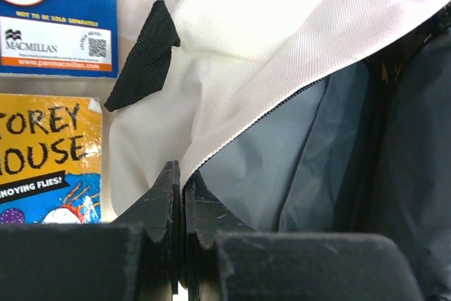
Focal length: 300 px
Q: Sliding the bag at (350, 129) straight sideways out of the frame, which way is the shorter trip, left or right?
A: right
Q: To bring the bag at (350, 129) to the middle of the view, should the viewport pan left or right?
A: right
